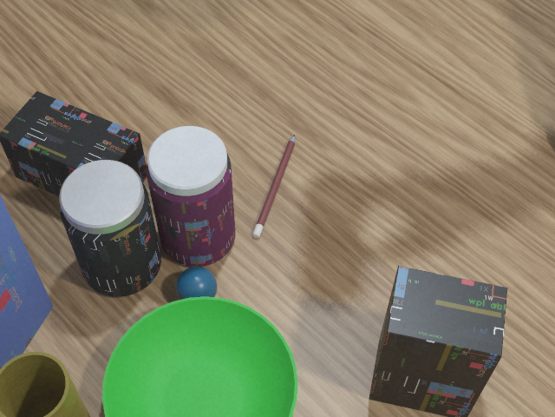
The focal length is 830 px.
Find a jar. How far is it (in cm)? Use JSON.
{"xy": [192, 195], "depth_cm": 78.3}
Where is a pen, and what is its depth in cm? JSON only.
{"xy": [273, 188], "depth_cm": 94.3}
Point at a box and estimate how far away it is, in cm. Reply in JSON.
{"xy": [438, 342], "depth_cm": 68.2}
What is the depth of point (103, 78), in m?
1.046
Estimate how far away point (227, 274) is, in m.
0.890
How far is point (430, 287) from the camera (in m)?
0.711
